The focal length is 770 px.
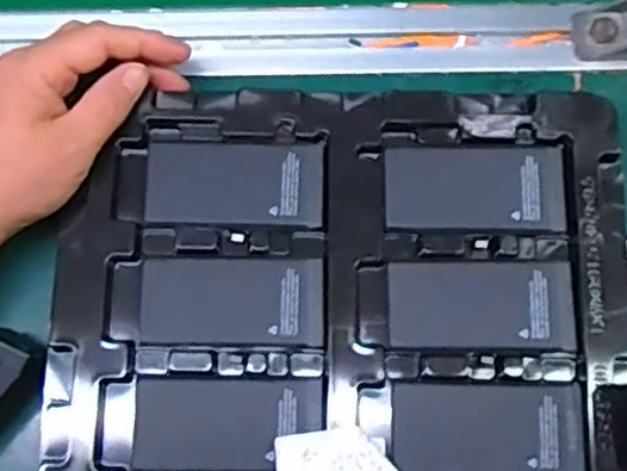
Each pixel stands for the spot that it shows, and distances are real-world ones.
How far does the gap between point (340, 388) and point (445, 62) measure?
0.194 m

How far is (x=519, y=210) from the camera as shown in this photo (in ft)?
1.252

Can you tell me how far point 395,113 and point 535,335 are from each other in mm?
130

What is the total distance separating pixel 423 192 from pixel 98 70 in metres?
0.171

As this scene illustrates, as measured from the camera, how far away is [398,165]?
15.26 inches

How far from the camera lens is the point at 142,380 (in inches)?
14.06

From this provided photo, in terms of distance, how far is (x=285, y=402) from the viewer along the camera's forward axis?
35.7 cm

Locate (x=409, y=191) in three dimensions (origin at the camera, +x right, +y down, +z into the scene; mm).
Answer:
(48, -22, 384)

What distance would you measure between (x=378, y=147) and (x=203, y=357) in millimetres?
135

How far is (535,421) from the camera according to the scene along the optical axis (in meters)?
0.358

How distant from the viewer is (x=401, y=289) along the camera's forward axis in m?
0.374

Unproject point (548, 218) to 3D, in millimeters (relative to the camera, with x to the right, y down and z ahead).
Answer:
(115, -8, 381)

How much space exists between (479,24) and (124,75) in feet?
0.655

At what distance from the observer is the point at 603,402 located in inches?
14.08

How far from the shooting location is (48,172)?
1.150 ft

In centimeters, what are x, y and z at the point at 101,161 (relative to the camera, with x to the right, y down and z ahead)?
(-10.5, -3.6, 37.8)

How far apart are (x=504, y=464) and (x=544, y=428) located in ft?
0.081

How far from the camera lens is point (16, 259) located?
0.379 m
